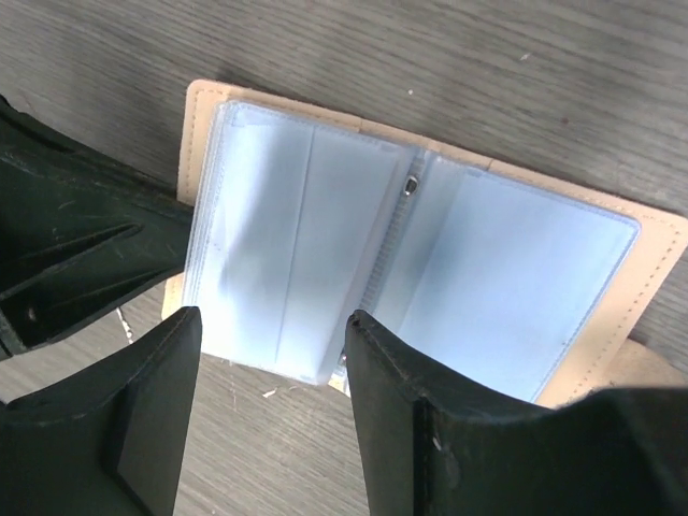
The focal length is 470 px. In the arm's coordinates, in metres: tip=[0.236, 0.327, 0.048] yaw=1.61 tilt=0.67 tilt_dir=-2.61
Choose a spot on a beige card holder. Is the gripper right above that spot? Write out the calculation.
Beige card holder: at (665, 230)
Spot straight below the gripper: (290, 299)
Gap right in the image ≈ 0.111 m
Gap up in the image ≈ 0.031 m
Image right, in the arm's axes = (cos(yaw), sin(yaw)) = (cos(1.61), sin(1.61)) = (-0.039, 0.999)
Image up, in the arm's axes = (-sin(yaw), cos(yaw)) = (-0.999, -0.039)
Move = gap right * image right + gap up * image up = 0.111 * (-0.039, 0.999) + 0.031 * (-0.999, -0.039) = (-0.035, 0.110) m
Goal = tip + move = (0.236, 0.327) + (-0.035, 0.110) = (0.201, 0.437) m
Distance to move = sqrt((-0.035)^2 + 0.110^2) = 0.115 m
Lined up (within 0.02 m)? 0.115 >= 0.02, so no
